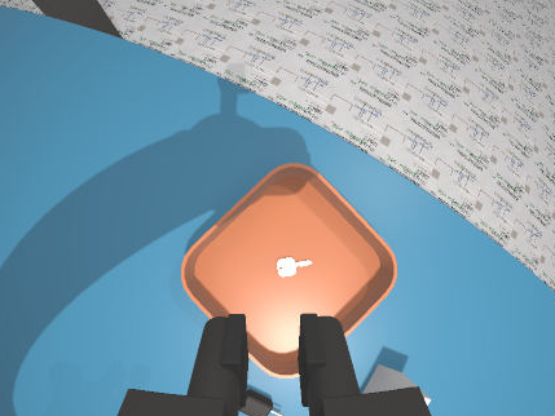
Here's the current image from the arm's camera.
Straight-line distance, the key @ (290, 266) to the plug @ (259, 407): 18.8 cm.
In this photo, of the surface at (553, 269) and the tray @ (300, 235), the more distant one is the surface at (553, 269).
Looking through the camera, the plug @ (259, 407) is about 33.1 cm away.
From the lens, the key @ (290, 266) is about 37.8 cm away.
The real-world distance between the surface at (291, 20) and the surface at (371, 62) is approximately 48.6 cm.
From where the picture was taken, the surface at (453, 358) is about 36.6 cm away.
